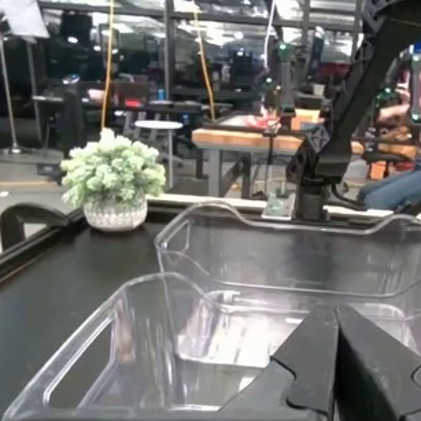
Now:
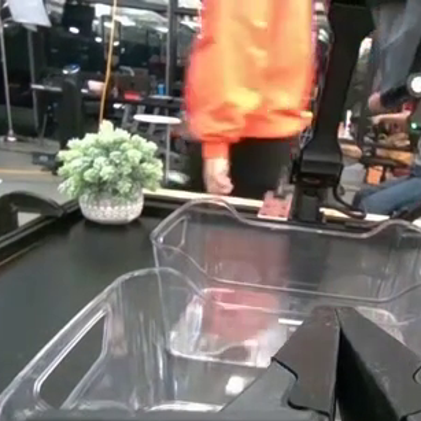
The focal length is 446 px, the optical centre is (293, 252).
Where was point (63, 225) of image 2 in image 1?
[69, 234]
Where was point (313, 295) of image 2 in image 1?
[320, 293]
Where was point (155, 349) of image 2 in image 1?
[163, 353]
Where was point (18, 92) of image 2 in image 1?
[20, 104]
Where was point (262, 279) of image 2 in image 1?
[268, 279]
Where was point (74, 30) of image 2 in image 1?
[73, 40]
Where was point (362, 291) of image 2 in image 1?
[369, 287]
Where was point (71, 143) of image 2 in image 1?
[74, 152]
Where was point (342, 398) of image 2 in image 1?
on the gripper
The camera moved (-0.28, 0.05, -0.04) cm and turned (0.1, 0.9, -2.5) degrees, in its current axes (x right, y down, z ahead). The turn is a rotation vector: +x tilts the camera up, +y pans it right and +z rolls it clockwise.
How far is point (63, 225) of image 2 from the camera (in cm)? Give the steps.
Same point in image 1: (69, 234)
Lens distortion: small
With the camera's turn undone = (69, 234) rotated by (-0.1, -0.9, 2.5) degrees = (61, 225)
Disparity in x = 61 − 63 = -2 px, too small to triangulate
Estimated depth ≈ 73.7 cm
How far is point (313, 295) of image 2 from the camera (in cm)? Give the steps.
Same point in image 1: (320, 293)
Lens distortion: small
With the camera's turn undone = (320, 293) rotated by (-0.1, -0.9, 2.5) degrees = (311, 295)
Disparity in x = 311 − 313 = -2 px, too small to triangulate
Estimated depth ≈ 54.3 cm
